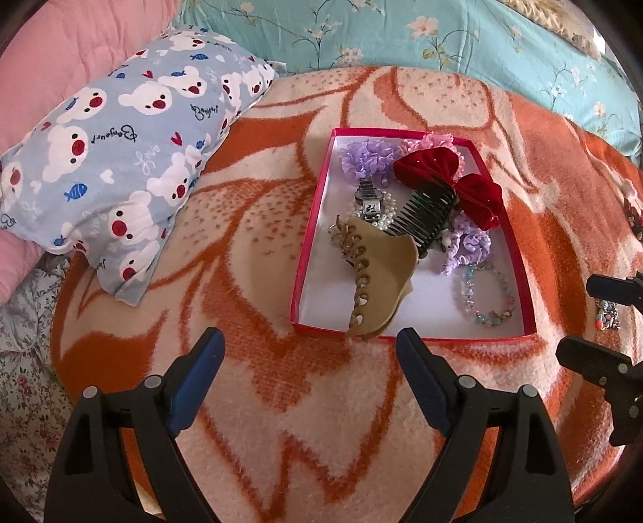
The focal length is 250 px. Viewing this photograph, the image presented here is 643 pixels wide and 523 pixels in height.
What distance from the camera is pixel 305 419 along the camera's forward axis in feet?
0.48

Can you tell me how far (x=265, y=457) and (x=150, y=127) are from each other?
0.36m

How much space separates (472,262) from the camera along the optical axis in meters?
0.20

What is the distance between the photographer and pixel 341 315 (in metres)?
0.20

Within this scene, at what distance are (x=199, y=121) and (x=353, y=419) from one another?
392 mm

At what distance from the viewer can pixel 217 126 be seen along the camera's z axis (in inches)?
13.21

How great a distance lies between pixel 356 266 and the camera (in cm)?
19.2

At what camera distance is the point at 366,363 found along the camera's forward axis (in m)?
0.17

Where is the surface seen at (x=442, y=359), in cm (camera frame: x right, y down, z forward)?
(5.2, 3.7, 8.2)

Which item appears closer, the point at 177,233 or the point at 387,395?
the point at 387,395

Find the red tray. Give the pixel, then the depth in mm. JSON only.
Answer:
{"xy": [519, 258], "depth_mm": 177}

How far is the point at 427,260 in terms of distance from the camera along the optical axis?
21.9 centimetres

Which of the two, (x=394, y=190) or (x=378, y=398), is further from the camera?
(x=394, y=190)

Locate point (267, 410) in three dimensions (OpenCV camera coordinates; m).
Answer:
(-0.030, 0.104, 0.154)

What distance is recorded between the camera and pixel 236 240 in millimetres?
268

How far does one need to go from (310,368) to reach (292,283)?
0.08 m

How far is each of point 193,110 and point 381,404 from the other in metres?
0.40

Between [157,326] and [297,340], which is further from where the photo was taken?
[157,326]
